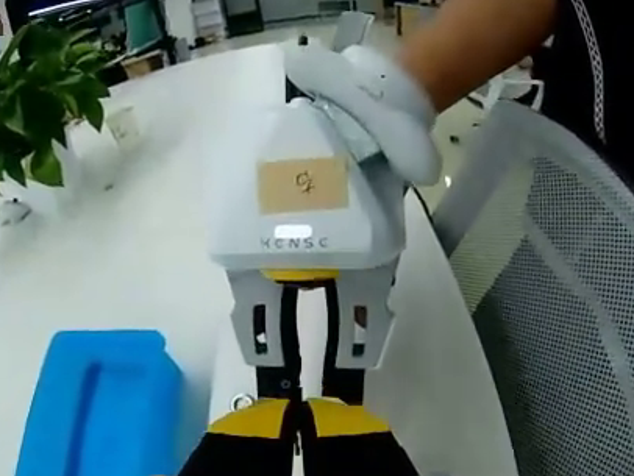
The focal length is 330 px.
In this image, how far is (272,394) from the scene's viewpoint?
16.4cm

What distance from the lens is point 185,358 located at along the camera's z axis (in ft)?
0.845

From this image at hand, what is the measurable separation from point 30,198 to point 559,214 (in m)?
0.824

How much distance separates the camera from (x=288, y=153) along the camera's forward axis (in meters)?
0.093

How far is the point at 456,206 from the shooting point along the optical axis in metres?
0.334

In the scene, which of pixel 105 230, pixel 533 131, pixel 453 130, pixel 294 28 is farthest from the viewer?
pixel 294 28

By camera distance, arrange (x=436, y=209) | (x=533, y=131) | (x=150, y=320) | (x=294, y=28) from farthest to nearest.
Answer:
(x=294, y=28) → (x=436, y=209) → (x=150, y=320) → (x=533, y=131)

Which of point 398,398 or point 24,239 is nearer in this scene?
point 398,398

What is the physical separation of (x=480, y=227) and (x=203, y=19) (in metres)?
6.608

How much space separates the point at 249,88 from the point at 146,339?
0.770 meters

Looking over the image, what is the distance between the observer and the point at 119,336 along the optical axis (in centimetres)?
21.6

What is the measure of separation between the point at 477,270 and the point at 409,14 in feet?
17.651

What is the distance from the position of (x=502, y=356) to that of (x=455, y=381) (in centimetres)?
9.6

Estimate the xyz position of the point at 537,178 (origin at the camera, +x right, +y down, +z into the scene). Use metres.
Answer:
(0.202, -0.055, 0.248)

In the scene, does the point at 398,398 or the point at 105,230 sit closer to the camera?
the point at 398,398

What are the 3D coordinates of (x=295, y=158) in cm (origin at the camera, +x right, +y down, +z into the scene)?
(-0.6, -2.3, 9.2)

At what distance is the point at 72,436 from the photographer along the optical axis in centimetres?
18.7

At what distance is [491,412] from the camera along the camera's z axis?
7.81 inches

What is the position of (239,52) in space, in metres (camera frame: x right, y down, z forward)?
(-0.343, -0.867, 1.327)

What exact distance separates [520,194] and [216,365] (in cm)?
31.7

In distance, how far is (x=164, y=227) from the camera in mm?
396

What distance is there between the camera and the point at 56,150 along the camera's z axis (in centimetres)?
40.1

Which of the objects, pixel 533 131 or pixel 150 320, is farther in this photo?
pixel 150 320
